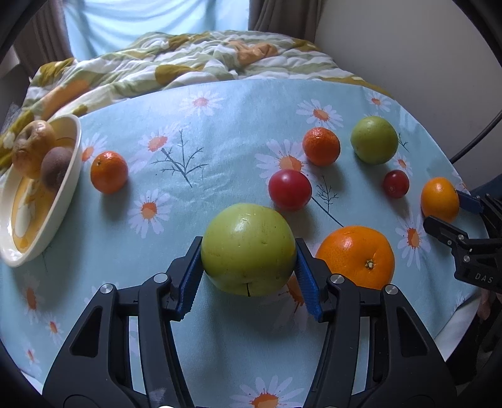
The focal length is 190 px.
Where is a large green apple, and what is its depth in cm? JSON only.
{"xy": [248, 251], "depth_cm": 8.6}
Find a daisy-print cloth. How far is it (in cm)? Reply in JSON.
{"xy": [201, 158], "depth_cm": 17.0}
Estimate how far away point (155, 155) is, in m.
0.169
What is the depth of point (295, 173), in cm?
14.0
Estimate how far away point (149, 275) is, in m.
0.118
